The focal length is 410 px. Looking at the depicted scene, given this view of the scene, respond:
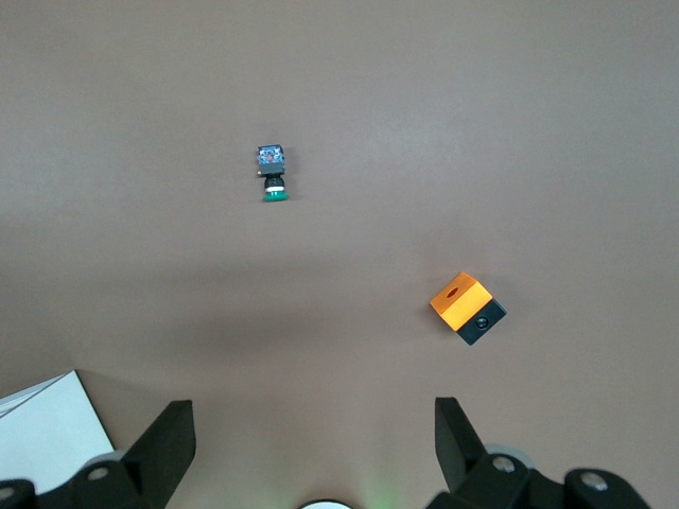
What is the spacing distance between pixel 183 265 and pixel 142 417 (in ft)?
0.896

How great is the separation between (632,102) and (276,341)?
0.653m

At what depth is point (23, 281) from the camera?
0.648m

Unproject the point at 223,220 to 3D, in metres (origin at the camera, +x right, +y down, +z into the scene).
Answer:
(-0.183, -0.056, 0.633)

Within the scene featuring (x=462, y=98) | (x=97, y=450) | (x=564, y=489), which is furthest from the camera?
(x=97, y=450)

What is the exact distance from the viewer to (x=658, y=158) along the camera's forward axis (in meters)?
0.614

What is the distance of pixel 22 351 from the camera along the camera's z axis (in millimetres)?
667

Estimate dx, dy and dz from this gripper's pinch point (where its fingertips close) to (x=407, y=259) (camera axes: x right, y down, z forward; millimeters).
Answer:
(114, -55, 478)

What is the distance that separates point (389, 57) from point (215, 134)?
0.280 m

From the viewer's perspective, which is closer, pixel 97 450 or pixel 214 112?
pixel 214 112

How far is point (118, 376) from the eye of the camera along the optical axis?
67.4 cm

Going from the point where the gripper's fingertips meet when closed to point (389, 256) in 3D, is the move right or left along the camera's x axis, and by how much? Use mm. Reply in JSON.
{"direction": "right", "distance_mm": 85}

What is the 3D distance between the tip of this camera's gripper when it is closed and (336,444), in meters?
0.590

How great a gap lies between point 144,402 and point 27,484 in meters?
0.663

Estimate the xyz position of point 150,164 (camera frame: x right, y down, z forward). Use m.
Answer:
(-0.291, -0.139, 0.620)

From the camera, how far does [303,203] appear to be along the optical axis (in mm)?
628

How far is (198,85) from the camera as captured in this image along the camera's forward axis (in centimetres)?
60.1

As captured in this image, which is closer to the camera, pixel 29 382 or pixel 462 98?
pixel 462 98

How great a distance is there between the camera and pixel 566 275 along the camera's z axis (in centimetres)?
64.4

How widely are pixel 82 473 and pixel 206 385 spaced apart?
616mm

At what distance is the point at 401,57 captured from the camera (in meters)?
0.594

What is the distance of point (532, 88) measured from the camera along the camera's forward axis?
23.61 inches

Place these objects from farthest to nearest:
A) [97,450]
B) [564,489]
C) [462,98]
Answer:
[97,450] > [462,98] > [564,489]

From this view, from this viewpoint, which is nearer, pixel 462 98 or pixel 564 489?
pixel 564 489

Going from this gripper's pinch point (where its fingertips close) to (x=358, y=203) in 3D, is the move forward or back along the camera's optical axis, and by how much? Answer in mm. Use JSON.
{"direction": "forward", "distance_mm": 464}

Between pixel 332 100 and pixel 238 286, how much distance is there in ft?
1.050

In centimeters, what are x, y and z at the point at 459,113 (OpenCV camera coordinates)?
(17.5, -21.1, 60.6)
